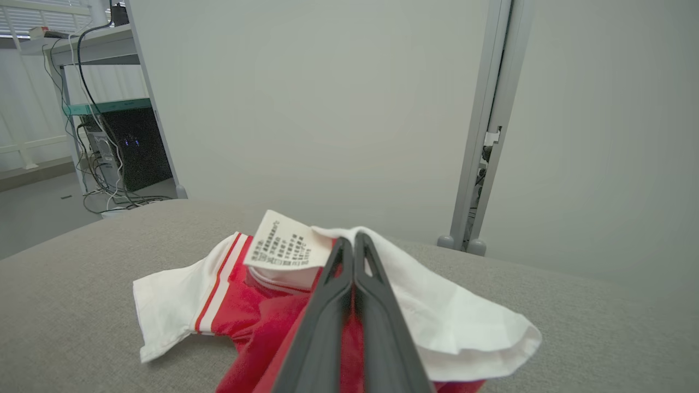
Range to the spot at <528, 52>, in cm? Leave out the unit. 45.9
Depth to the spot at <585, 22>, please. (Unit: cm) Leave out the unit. 41.0
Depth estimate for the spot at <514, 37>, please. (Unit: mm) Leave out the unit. 459
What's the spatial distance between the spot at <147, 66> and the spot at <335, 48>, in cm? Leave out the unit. 64.1
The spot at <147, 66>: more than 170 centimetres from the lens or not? no
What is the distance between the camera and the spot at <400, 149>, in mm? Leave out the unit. 614
